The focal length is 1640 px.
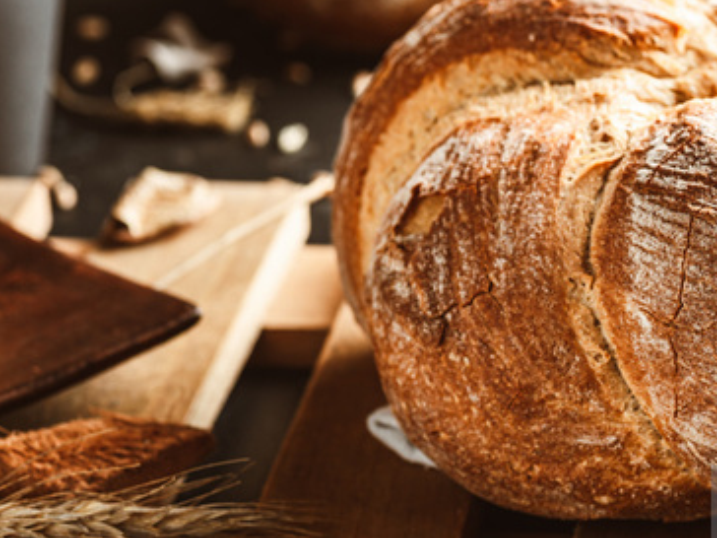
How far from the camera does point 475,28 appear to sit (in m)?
1.46

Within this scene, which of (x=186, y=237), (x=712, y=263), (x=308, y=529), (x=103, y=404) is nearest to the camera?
(x=712, y=263)

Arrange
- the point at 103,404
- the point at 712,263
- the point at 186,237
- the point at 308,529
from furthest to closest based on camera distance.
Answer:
the point at 186,237
the point at 103,404
the point at 308,529
the point at 712,263

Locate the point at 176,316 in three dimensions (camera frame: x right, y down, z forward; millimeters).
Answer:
(-180, 47, 1628)

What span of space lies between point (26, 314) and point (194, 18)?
131 centimetres

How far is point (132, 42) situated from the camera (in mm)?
2825

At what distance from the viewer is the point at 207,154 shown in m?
2.44

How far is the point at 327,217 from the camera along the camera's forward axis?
2.16 m

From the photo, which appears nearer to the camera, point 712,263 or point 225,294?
point 712,263

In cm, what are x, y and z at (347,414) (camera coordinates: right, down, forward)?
(-1, 14, 157)

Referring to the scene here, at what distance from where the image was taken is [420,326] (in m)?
1.32

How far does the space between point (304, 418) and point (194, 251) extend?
1.33 feet

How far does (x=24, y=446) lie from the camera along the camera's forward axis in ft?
4.79

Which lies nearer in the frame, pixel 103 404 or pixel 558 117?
pixel 558 117

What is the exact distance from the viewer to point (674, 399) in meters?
1.21

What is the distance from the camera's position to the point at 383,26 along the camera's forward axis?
274 centimetres

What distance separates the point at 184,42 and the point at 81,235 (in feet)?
2.22

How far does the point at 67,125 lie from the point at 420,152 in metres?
1.21

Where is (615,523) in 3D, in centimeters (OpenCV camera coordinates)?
(21, 21, 134)

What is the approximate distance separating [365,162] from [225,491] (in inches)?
13.1

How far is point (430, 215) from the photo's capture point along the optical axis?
52.6 inches

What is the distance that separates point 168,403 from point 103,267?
279 millimetres
